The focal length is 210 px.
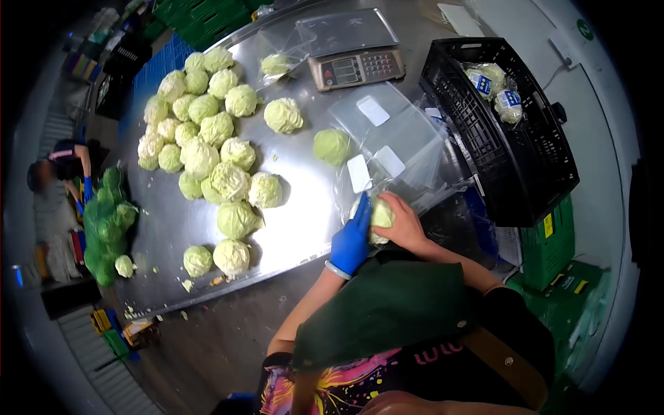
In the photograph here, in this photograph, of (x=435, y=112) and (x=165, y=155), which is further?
(x=165, y=155)

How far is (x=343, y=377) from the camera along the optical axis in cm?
19.6

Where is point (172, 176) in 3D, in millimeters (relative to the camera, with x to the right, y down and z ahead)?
(-686, -175, 809)

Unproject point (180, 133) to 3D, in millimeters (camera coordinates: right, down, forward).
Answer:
(-570, -327, 687)

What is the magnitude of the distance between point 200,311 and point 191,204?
1637 mm

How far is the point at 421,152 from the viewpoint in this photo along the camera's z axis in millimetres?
649

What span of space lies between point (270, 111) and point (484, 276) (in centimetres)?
72.1

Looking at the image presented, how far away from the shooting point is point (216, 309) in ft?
5.618

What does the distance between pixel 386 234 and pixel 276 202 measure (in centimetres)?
35.3

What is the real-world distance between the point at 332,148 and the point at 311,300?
1.331ft

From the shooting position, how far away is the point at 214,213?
2.552 ft

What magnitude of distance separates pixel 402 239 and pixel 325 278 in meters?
0.187

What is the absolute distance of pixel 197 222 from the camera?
0.789m

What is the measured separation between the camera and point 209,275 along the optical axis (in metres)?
0.783

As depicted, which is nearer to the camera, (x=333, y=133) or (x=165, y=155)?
(x=333, y=133)

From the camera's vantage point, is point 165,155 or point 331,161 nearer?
point 331,161

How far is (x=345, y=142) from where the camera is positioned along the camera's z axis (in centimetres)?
59.8

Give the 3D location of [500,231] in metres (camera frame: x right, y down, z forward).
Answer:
(1.215, 0.120, 1.042)

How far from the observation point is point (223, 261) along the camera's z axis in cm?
64.1

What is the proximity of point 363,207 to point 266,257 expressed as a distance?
466 mm

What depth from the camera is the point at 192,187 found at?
0.691 metres
